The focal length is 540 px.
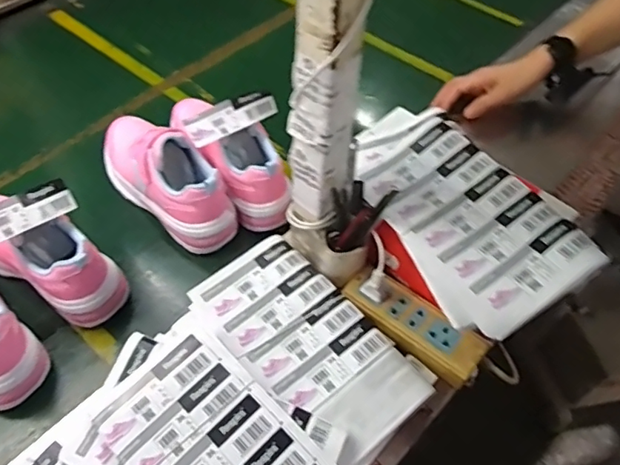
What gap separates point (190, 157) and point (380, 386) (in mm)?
369

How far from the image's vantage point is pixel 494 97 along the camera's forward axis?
0.808 meters

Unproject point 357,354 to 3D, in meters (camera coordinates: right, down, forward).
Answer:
(0.048, 0.124, 0.552)

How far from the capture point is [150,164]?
2.150 feet

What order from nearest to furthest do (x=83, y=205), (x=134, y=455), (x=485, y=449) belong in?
(x=134, y=455) < (x=83, y=205) < (x=485, y=449)

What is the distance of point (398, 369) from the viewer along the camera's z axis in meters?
0.538

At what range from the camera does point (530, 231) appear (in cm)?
54.5

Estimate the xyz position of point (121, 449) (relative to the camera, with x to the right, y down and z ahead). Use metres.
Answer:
(-0.173, 0.199, 0.480)

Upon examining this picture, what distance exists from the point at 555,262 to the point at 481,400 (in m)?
0.847

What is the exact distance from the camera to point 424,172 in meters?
0.605

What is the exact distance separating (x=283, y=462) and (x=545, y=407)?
0.924 m

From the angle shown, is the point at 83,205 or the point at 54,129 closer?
the point at 83,205

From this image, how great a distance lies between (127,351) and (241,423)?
0.463ft

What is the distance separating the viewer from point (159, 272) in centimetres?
69.0

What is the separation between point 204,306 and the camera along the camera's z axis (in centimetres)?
58.0

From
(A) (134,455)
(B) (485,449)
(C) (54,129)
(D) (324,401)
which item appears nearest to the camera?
(A) (134,455)

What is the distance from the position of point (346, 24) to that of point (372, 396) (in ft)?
1.118

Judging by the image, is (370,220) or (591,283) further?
(591,283)

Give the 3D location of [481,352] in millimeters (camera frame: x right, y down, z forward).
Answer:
(174, 123, 560)

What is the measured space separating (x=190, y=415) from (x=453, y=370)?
26.5 centimetres

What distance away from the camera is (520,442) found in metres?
1.210

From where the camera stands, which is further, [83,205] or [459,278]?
[83,205]

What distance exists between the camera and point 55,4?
3.395 feet
